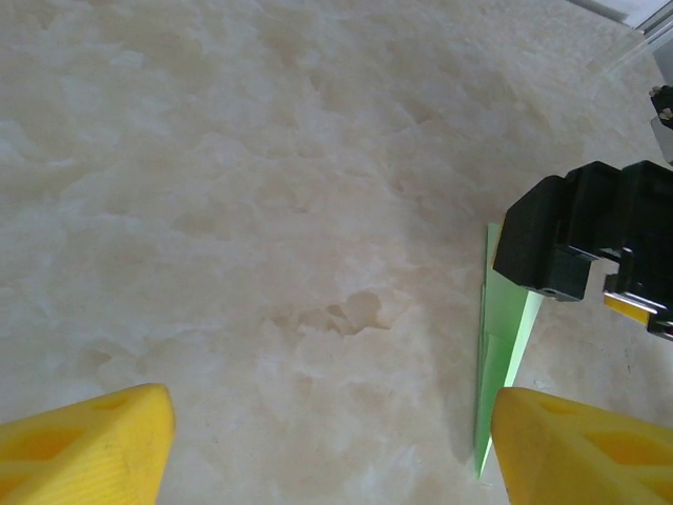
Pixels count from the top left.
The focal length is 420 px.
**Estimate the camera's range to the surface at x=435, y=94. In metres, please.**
0.380 metres

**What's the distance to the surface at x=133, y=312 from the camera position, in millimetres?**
214 millimetres

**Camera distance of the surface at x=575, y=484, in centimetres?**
6.4 centimetres

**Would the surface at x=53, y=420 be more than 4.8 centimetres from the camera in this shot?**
yep

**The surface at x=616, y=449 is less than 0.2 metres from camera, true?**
yep

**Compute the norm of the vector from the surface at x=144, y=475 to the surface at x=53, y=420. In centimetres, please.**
2.1 centimetres

